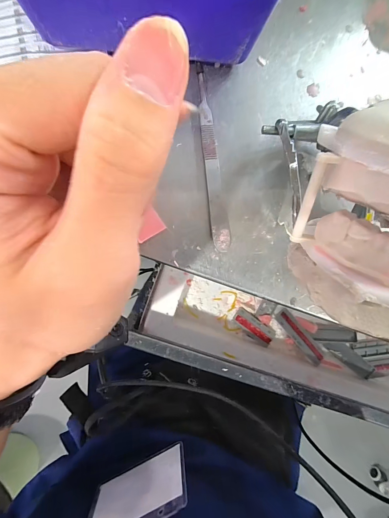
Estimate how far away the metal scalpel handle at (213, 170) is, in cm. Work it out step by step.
Endpoints: (196, 65), (225, 252)
Physical size: about 13.0 cm
Apparent size = sqrt((225 - 196)^2 + (252 - 65)^2) = 189 px
Focal length: about 270 px
Distance = focal length * physical size / apparent size = 270 * 13.0 / 189 = 18.6 cm
